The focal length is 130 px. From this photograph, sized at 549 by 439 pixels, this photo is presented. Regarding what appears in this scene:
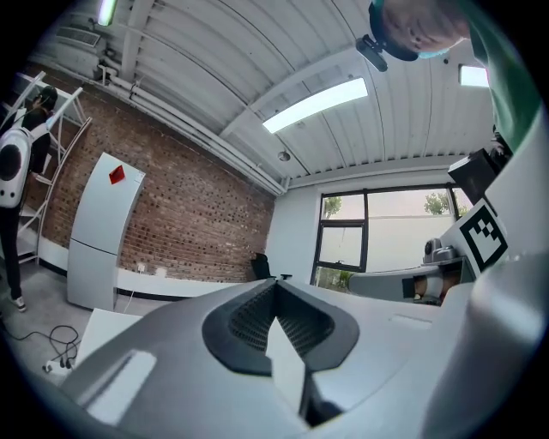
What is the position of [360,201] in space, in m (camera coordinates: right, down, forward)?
(1.731, -0.308, 2.239)

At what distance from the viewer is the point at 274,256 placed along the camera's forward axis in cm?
277.5

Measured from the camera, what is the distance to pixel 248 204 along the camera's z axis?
2.651 m

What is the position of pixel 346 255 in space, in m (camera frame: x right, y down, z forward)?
(1.357, 0.689, 2.114)

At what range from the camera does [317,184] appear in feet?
8.703

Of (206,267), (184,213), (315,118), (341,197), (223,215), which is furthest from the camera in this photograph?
(341,197)

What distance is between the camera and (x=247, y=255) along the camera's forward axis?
2.594 metres

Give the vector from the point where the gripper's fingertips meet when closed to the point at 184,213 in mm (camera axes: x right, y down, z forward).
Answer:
(-1348, -107, 1614)

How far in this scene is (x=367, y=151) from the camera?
169.8 centimetres

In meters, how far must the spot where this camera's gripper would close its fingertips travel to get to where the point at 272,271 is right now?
2.787

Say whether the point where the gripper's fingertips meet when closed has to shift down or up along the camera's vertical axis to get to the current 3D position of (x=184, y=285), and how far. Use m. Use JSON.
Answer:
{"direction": "down", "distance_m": 1.009}

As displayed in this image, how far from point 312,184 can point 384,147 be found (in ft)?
5.165

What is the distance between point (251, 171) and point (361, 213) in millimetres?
2248

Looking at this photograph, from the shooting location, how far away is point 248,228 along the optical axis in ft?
8.657

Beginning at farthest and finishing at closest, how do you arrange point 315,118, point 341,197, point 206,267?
point 341,197
point 206,267
point 315,118

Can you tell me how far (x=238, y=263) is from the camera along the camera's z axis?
2.411m

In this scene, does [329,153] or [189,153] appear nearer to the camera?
[189,153]

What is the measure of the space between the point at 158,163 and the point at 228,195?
1.275 meters

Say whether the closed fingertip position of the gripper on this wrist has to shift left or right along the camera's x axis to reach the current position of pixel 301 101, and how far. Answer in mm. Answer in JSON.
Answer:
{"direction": "right", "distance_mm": 278}

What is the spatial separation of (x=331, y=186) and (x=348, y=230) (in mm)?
935

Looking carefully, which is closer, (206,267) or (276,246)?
(206,267)

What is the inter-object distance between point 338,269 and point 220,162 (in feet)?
9.643

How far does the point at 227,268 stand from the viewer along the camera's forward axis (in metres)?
2.232

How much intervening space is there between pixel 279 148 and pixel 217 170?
118.1 cm

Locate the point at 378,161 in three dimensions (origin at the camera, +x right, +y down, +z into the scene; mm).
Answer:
(1883, -996, 1799)

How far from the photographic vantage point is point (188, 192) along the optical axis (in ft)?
5.803
